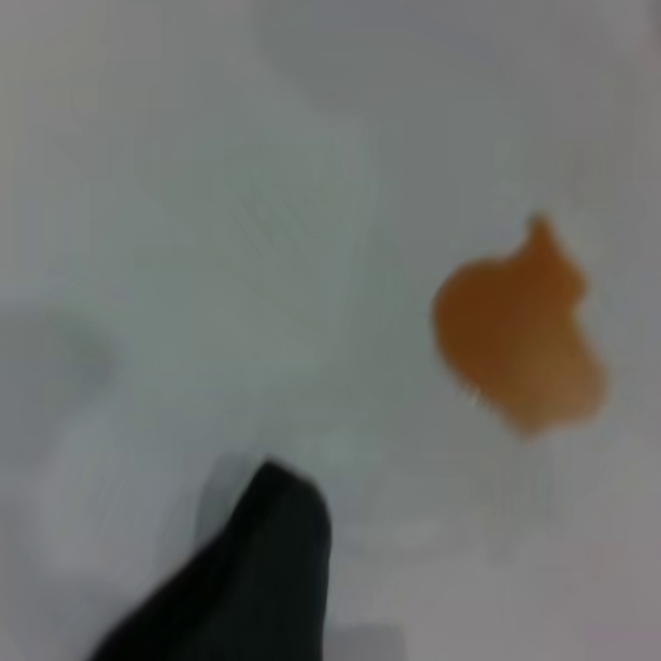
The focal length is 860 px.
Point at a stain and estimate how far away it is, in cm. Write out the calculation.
Position in the image: (520, 338)
Edge pixels: (477, 259), (579, 420)
Span in pixels = √((579 - 477)² + (420 - 259)²) = 191 px
Real span ≈ 6.5 cm
Depth = focal length × real span / span in pixels = 860 × 6.5 / 191 = 29.3 cm
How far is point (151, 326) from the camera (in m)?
0.273
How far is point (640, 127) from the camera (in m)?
0.329
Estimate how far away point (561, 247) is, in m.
0.309
